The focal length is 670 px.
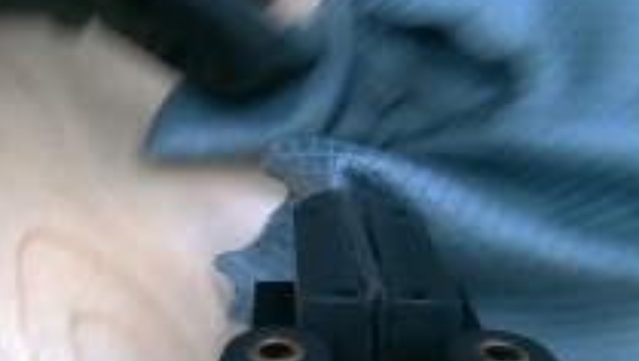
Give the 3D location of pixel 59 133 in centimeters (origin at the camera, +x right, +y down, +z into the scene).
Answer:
(-5.9, -1.1, 15.0)

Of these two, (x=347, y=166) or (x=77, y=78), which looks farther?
(x=77, y=78)

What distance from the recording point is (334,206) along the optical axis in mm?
106

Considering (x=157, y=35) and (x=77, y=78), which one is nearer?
(x=157, y=35)

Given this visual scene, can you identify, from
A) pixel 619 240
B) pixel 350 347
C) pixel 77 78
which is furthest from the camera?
pixel 77 78

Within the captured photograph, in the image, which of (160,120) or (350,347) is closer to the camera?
(350,347)

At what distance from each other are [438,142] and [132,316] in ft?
0.22

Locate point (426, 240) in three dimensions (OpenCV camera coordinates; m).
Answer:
(0.015, 0.008, 0.091)

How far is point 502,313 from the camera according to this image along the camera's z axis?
0.12 metres

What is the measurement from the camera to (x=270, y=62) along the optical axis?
13.0cm

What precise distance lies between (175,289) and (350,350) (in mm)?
62

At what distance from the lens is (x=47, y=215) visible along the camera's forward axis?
13.9 cm

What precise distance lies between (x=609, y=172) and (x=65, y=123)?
0.11 metres

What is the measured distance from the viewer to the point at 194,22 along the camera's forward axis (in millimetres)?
127

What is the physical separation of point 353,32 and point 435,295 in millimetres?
70

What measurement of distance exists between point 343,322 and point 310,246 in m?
0.01

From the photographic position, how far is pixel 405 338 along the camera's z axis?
0.255 ft

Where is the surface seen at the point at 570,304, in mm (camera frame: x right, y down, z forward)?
(44, 22, 116)

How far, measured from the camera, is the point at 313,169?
0.12m

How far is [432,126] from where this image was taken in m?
0.13

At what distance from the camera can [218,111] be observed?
0.14m

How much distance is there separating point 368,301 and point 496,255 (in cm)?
3.8

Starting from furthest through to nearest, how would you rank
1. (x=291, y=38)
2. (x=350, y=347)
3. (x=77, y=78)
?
(x=77, y=78), (x=291, y=38), (x=350, y=347)
